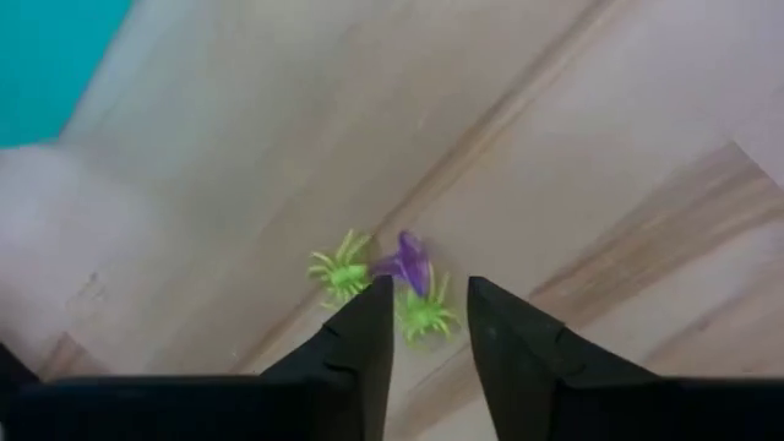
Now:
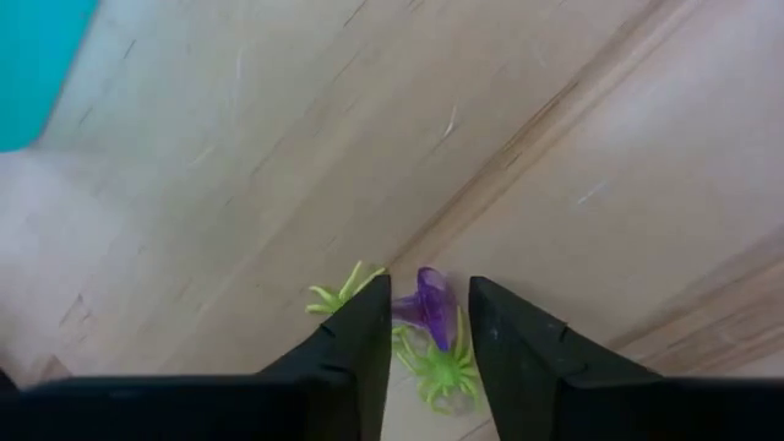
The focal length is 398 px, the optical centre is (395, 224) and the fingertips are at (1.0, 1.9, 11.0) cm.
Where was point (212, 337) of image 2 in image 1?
[221, 305]
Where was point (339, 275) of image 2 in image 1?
[334, 240]
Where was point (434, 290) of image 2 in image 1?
[413, 251]
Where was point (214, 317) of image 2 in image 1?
[224, 287]
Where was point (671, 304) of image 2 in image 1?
[585, 252]
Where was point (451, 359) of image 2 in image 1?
[426, 304]
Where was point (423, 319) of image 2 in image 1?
[403, 272]
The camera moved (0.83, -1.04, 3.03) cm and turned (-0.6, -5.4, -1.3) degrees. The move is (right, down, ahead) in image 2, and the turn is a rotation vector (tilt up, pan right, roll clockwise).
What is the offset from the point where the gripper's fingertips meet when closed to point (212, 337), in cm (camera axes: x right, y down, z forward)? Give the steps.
Match in image 1: (221, 305)
Lens distortion: small
With the camera's turn undone = (221, 305) rotated by (0.6, 5.4, 1.3) degrees = (263, 294)
Disparity in x = 263 − 212 = 51 px
Pixels from centre = 263 − 395 = -132 px
Depth = (focal length × move right − pixels from centre × move ahead) ÷ disparity = (398 × 0.83 − (-132) × 3.03) ÷ 51 = (330.34 − (-399.96)) ÷ 51 = 730.3 ÷ 51 = 14.3 cm
Right of the camera = (x − centre x) × depth ÷ focal length = (212 − 395) × 14.3 ÷ 398 = -6.6 cm
Down from the camera = (y − centre y) × depth ÷ focal length = (337 − 224) × 14.3 ÷ 398 = 4.1 cm
Offset = (right, down, depth) − fingertips = (-6.6, 4.1, 14.3) − (1.0, 1.9, 11.0) = (-7.6, 2.2, 3.3) cm
Would the fingertips close on that exact spot? no
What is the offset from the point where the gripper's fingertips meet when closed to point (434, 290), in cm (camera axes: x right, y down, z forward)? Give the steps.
Match in image 1: (413, 251)
Lens distortion: small
With the camera's turn undone = (413, 251) rotated by (0.6, 5.4, 1.3) degrees = (450, 248)
Disparity in y = 248 − 290 = -42 px
Pixels from centre = 248 − 224 = 24 px
Depth = (focal length × move down − pixels from centre × move ahead) ÷ disparity = (398 × (-1.04) − 24 × 3.03) ÷ (-42) = (-413.92 − 72.72) ÷ (-42) = -486.64 ÷ (-42) = 11.6 cm
Right of the camera = (x − centre x) × depth ÷ focal length = (434 − 395) × 11.6 ÷ 398 = 1.1 cm
Down from the camera = (y − centre y) × depth ÷ focal length = (290 − 224) × 11.6 ÷ 398 = 1.9 cm
Offset = (right, down, depth) − fingertips = (1.1, 1.9, 11.6) − (1.0, 1.9, 11.0) = (0.1, 0.0, 0.6) cm
Would the fingertips close on that exact spot? maybe
